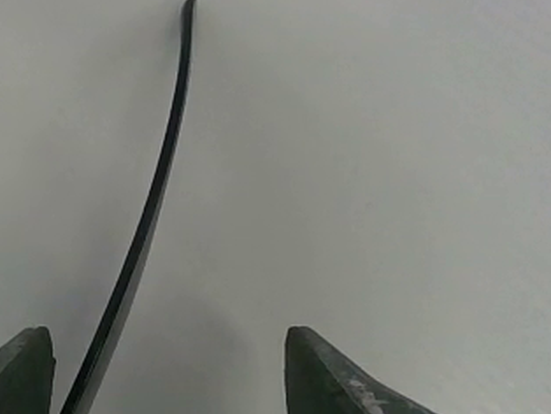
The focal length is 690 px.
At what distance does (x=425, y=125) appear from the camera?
194 mm

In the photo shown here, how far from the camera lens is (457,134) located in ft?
0.637

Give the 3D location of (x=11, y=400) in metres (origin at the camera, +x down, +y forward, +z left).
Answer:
(0.031, 0.102, 0.042)

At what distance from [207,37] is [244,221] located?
0.055 meters

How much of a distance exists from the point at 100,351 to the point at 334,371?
82mm

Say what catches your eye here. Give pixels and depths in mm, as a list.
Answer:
- black-framed sunglasses (144, 227): 182 mm

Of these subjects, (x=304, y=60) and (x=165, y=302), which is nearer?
(x=165, y=302)

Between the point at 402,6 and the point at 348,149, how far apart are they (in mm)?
46

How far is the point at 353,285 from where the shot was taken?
0.181m

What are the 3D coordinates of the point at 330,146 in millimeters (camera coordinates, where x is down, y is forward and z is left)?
(-16, 191, -14)

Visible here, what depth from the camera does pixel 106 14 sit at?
198mm

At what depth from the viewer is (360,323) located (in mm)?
179

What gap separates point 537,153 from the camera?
7.64 inches

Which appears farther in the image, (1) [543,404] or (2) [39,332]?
(1) [543,404]

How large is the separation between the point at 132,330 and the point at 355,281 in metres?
0.059

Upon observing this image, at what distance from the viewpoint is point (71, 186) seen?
0.184m

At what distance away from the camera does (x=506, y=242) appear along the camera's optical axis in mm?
187
